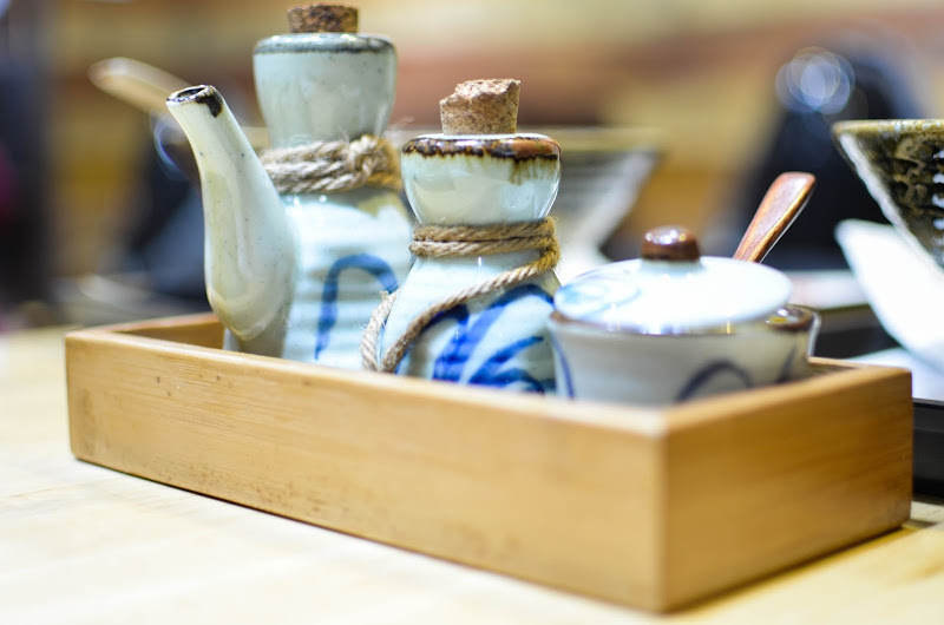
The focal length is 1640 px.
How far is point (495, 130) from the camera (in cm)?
54.5
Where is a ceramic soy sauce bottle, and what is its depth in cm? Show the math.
Pixel: (477, 248)
Opposite edges: (470, 382), (489, 80)
Size in the image = sqrt((489 - 470)**2 + (382 - 80)**2) = 303 px
Physical size ~ 9.9 cm
Depth = focal length * physical size / size in the image = 1640 * 9.9 / 303 = 53.6 cm
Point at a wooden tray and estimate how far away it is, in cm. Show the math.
Pixel: (509, 462)
Opposite edges: (72, 415), (904, 504)
Size in the image = sqrt((904 - 72)**2 + (504 - 415)**2) = 837 px
Physical size ~ 25.0 cm
Depth = focal length * physical size / size in the image = 1640 * 25.0 / 837 = 49.0 cm
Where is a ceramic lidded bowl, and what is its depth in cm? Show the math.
Pixel: (677, 327)
Opposite edges: (552, 334), (817, 320)
Size in the image = sqrt((817 - 552)**2 + (334 - 320)**2) = 265 px
Physical size ~ 7.8 cm
Depth = focal length * physical size / size in the image = 1640 * 7.8 / 265 = 48.3 cm
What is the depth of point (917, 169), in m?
0.588
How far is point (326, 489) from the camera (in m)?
0.526
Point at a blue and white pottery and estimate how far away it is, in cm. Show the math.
Pixel: (305, 235)
Opposite edges: (295, 357), (302, 34)
Size in the image = sqrt((302 - 295)**2 + (357 - 34)**2) = 323 px
Physical size ~ 11.9 cm
Depth = focal length * physical size / size in the image = 1640 * 11.9 / 323 = 60.4 cm
